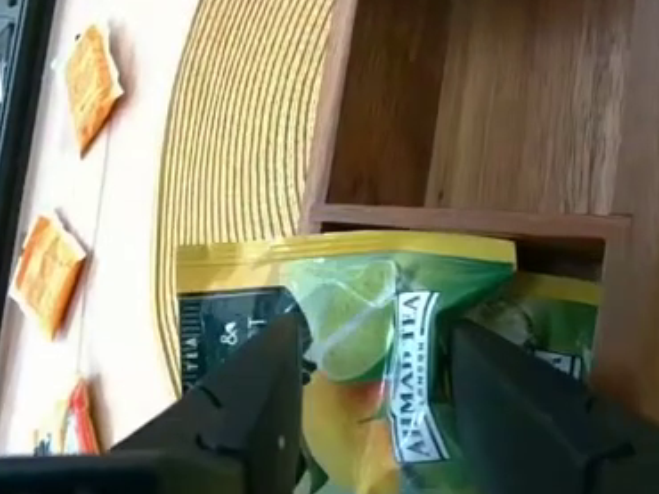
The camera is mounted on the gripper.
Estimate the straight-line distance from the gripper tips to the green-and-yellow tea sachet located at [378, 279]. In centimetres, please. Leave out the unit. 1.4
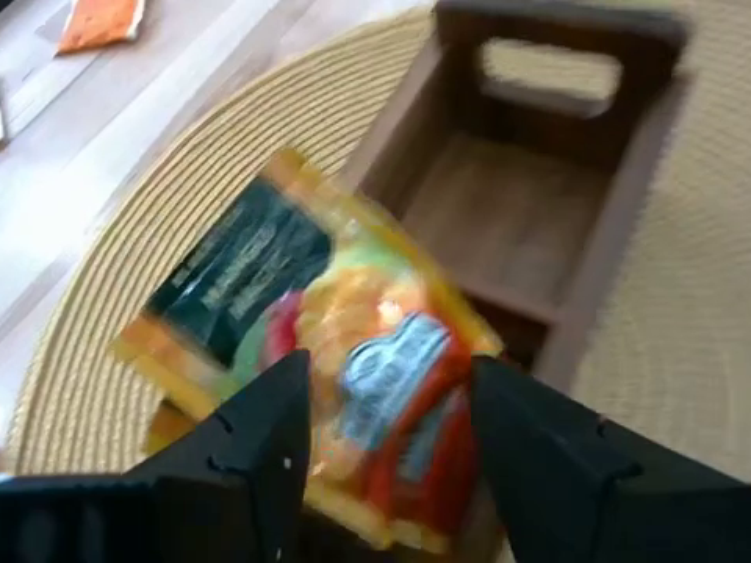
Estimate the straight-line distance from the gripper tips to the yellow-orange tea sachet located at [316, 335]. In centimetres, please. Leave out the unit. 2.1
